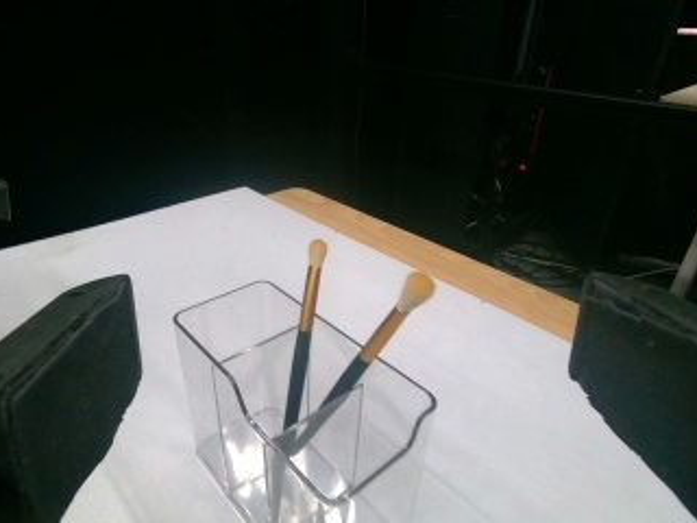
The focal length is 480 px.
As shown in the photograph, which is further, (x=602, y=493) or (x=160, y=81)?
(x=160, y=81)

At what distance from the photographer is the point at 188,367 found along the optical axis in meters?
0.243

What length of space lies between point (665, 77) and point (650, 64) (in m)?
0.059

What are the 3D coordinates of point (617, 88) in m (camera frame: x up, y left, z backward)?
(0.506, -0.781, -1.440)

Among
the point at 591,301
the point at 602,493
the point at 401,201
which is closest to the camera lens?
the point at 591,301

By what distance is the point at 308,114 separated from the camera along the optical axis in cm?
143.8

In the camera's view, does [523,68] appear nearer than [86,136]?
No

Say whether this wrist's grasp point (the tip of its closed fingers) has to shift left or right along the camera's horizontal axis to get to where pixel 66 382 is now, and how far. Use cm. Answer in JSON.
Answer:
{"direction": "left", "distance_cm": 4.0}

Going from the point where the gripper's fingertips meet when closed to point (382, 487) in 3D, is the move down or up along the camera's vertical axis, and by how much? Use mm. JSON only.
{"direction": "down", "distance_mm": 84}

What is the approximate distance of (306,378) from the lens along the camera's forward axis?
267 millimetres

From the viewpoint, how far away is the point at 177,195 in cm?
119.1

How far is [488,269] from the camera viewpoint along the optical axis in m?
0.553

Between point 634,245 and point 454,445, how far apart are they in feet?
6.521

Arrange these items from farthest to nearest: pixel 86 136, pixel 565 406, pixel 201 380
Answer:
pixel 86 136, pixel 565 406, pixel 201 380

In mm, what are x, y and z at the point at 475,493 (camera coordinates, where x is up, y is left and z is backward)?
(-134, -73, -279)

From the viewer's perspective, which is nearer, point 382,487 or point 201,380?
point 382,487

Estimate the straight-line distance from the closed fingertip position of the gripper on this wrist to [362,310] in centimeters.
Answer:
32.6

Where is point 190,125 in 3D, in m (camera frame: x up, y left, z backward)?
(0.342, 0.397, -1.159)

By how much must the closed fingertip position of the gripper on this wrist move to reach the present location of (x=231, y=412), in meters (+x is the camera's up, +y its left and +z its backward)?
(-0.063, 0.054, -0.102)

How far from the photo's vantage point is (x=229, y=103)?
122.5 cm

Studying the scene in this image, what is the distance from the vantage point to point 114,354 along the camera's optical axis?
0.257 feet

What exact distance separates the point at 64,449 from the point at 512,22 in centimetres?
203.7

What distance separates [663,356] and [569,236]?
1902 millimetres

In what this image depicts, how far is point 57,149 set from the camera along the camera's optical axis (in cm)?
94.9

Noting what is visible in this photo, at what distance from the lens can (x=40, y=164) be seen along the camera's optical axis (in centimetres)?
93.3

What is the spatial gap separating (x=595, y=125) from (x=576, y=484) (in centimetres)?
157.1

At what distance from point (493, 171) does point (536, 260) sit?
0.402 meters
